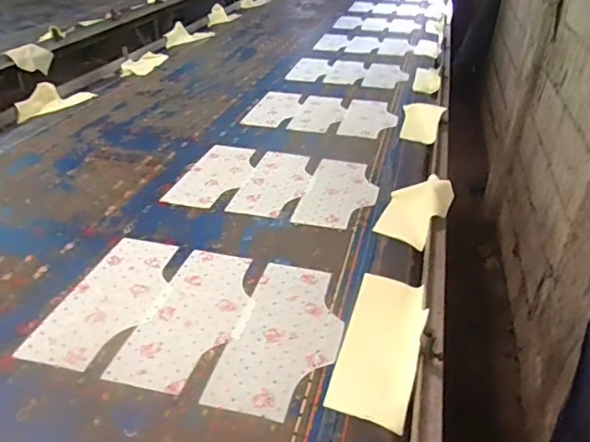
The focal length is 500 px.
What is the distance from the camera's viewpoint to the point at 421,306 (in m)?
0.838

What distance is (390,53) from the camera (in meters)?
2.442

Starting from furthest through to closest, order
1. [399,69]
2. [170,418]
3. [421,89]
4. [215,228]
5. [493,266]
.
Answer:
[493,266] → [399,69] → [421,89] → [215,228] → [170,418]

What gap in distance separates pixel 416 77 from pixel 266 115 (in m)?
0.756

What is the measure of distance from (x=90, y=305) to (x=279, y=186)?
53.6 centimetres

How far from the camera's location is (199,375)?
73.4 cm

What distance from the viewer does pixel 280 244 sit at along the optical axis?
1.031 metres

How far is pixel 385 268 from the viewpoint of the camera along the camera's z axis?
95.9 cm

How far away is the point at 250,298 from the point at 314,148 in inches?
26.03

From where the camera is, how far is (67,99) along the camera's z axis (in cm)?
180.7

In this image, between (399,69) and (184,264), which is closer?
(184,264)

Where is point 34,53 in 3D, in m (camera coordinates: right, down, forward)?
(-1.253, -0.809, 2.427)

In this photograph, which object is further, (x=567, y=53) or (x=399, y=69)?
(x=399, y=69)

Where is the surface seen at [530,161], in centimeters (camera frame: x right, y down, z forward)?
(105.4, -26.9, 226.0)

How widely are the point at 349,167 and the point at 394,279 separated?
48.4cm

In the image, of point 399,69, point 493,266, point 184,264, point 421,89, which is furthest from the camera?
point 493,266

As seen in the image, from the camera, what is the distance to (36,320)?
834 mm

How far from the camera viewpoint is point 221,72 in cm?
208.2

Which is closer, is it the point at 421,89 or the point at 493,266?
the point at 421,89

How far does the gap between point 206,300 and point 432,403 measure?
0.404m

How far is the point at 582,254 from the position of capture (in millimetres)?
1449

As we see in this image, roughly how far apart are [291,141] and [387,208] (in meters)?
0.445

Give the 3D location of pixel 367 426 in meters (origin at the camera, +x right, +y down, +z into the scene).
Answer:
(0.097, 0.274, 0.672)
